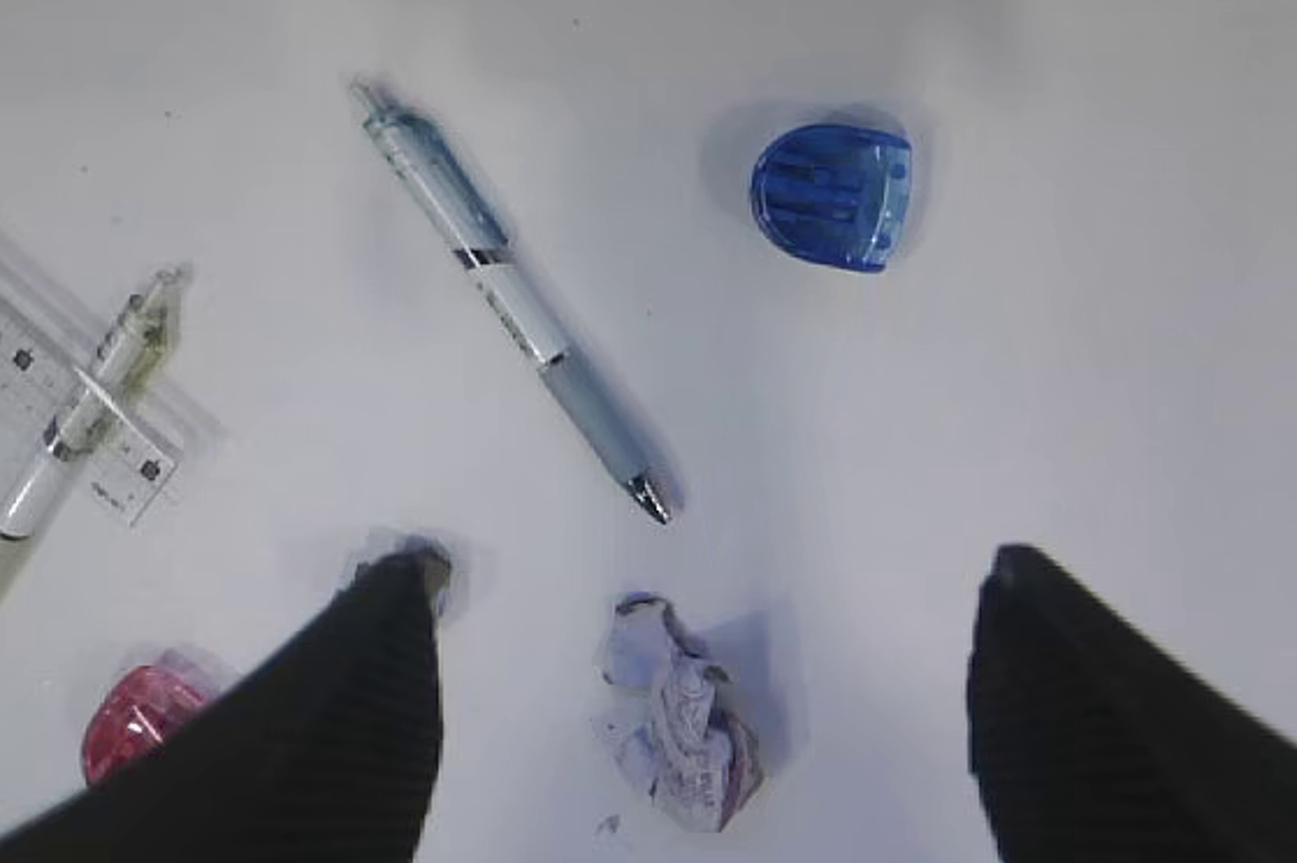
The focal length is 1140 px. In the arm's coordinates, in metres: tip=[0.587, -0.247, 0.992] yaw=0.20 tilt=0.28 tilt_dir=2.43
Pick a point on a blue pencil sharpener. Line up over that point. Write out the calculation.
Blue pencil sharpener: at (829, 189)
Where the gripper would land: (806, 289)
Error right in the picture ≈ 0.006 m
Error up in the picture ≈ 0.027 m
Picture right, in the arm's axes = (cos(yaw), sin(yaw)) = (cos(0.20), sin(0.20)) = (0.980, 0.199)
Picture up, in the arm's axes = (-sin(yaw), cos(yaw)) = (-0.199, 0.980)
Move = error right × picture right + error up × picture up = 0.006 × (0.980, 0.199) + 0.027 × (-0.199, 0.980) = (0.001, 0.028) m
Goal = tip + move = (0.587, -0.247) + (0.001, 0.028) = (0.588, -0.219) m
Distance to move = √(0.001² + 0.028²) = 0.028 m
Lined up before moving (within 0.02 m)? 0.028 ≥ 0.02, so no
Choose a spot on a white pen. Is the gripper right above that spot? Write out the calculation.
White pen: at (402, 133)
Where the gripper would land: (806, 289)
Error right in the picture ≈ -0.112 m
Error up in the picture ≈ 0.042 m
Picture right, in the arm's axes = (cos(yaw), sin(yaw)) = (cos(0.20), sin(0.20)) = (0.980, 0.199)
Picture up, in the arm's axes = (-sin(yaw), cos(yaw)) = (-0.199, 0.980)
Move = error right × picture right + error up × picture up = -0.112 × (0.980, 0.199) + 0.042 × (-0.199, 0.980) = (-0.118, 0.019) m
Goal = tip + move = (0.587, -0.247) + (-0.118, 0.019) = (0.469, -0.228) m
Distance to move = √((-0.118)² + 0.019²) = 0.120 m
Lined up (within 0.02 m)? 0.120 ≥ 0.02, so no
